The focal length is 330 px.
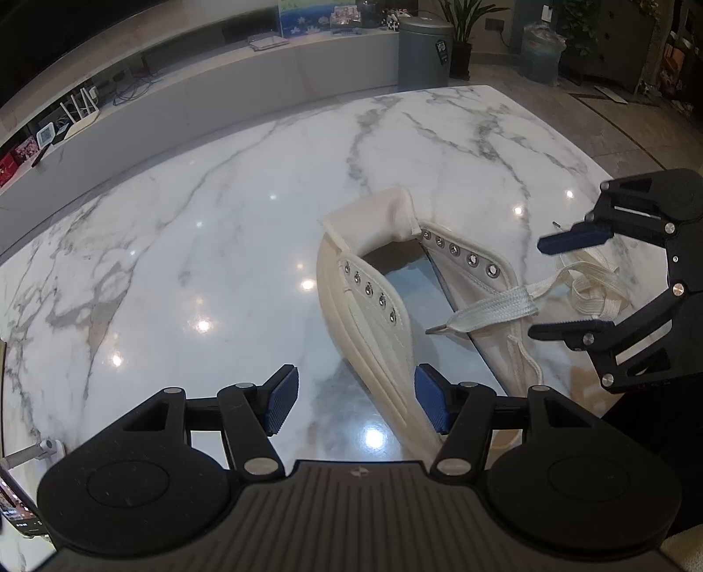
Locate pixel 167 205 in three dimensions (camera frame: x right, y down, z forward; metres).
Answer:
(-0.257, -0.118, 0.379)

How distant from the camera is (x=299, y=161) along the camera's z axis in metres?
0.407

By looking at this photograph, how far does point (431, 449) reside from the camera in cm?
17.0

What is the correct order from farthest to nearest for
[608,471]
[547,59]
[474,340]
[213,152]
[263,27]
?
[547,59] > [263,27] > [213,152] > [474,340] > [608,471]

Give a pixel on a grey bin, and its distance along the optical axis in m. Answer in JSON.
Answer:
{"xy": [424, 49], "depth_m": 1.097}

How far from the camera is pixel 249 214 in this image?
356 millimetres

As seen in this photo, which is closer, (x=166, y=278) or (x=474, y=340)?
(x=474, y=340)

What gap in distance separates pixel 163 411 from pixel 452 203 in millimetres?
349

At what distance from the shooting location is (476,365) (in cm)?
22.6

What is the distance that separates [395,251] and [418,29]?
4.369 feet

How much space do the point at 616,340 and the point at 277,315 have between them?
0.259 m

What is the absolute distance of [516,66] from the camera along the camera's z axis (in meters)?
1.693

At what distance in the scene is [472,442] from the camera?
0.068 metres

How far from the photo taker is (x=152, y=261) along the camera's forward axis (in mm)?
327

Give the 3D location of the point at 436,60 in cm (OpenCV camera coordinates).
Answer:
(34.6, -101.6, 114.0)

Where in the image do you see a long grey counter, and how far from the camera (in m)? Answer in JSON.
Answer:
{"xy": [220, 101], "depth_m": 1.169}

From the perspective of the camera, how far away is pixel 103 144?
3.369 ft

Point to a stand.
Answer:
[30,454]

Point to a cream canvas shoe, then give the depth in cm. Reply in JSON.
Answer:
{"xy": [374, 308], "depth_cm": 19.9}

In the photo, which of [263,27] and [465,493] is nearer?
[465,493]

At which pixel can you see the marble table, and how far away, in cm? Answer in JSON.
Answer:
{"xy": [220, 242], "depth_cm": 33.5}

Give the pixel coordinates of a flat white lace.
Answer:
(492, 310)

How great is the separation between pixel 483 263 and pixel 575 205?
28.2 centimetres
